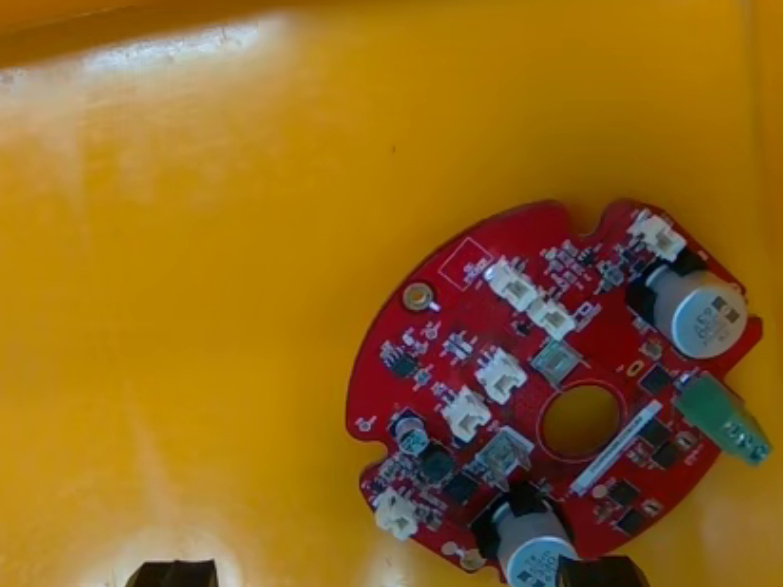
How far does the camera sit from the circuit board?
around 6.2 in

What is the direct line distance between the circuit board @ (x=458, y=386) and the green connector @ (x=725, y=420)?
around 2.3 in

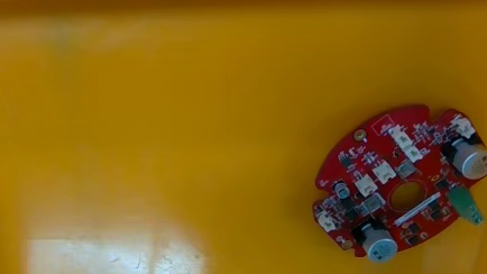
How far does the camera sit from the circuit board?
around 8.7 in

